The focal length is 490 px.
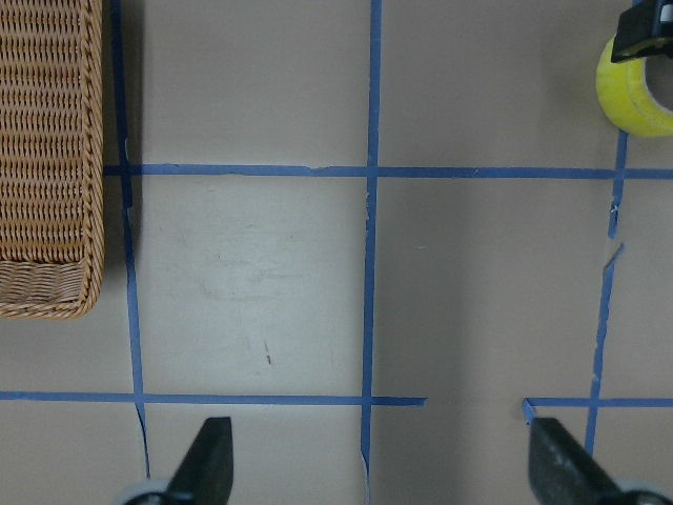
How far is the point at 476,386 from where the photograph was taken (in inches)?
20.24

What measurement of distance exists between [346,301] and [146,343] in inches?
8.42

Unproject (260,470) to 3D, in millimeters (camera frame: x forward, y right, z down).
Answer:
(534, -89, 241)

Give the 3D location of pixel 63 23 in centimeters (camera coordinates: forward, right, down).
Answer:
(44.4, -25.5, -20.9)

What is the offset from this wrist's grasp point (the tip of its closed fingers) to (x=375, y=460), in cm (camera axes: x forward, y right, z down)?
(37.0, 2.6, 16.9)

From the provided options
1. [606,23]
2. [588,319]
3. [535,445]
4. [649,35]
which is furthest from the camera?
[588,319]

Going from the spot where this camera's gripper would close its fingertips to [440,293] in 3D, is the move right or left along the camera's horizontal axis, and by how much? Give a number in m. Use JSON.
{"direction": "right", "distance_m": 0.089}

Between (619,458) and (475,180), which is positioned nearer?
(475,180)

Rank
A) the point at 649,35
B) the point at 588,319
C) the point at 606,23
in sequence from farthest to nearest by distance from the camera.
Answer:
the point at 588,319
the point at 606,23
the point at 649,35

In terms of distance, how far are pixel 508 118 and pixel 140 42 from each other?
35.6 cm

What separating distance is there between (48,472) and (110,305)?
0.695 ft

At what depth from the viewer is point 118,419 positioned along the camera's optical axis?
524mm

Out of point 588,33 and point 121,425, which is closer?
point 588,33

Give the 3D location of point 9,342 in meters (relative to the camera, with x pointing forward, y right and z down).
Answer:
(0.510, -0.349, 0.096)

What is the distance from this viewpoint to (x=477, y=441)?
525mm

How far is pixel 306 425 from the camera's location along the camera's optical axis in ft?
1.72

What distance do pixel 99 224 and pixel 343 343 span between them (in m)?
0.26

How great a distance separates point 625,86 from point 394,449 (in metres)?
0.42

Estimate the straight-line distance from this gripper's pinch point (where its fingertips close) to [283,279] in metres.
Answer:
0.34

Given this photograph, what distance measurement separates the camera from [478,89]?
0.46 m

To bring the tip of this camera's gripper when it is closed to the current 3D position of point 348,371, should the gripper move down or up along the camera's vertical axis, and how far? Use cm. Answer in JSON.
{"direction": "down", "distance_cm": 6.8}

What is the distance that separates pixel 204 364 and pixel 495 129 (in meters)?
0.38

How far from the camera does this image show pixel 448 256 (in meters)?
0.49

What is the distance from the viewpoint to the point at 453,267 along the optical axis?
49.2 centimetres

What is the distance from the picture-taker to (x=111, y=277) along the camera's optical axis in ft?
1.63

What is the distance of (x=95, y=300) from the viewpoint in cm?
44.2
